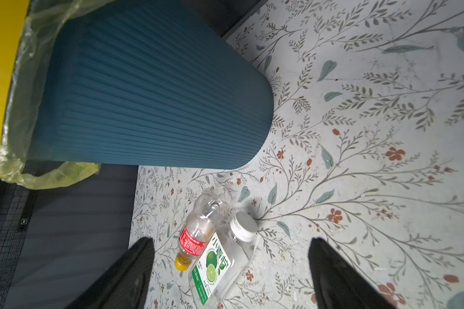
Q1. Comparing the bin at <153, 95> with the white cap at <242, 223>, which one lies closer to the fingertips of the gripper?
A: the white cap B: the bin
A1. B

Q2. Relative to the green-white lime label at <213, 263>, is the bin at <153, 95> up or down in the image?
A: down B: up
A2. B

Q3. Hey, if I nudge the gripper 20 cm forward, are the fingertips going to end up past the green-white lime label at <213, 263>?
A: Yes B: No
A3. A

